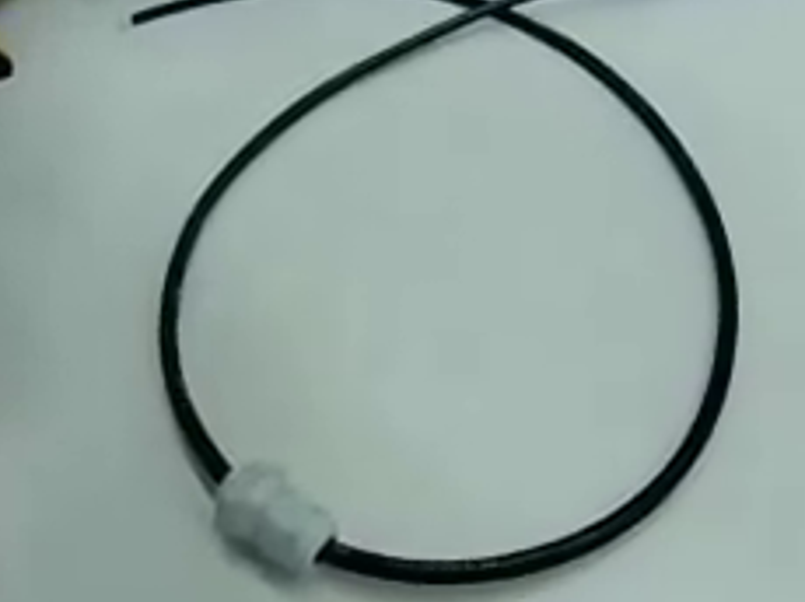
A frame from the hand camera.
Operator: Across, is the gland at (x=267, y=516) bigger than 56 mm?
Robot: No
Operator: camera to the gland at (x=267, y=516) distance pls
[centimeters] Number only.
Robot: 19
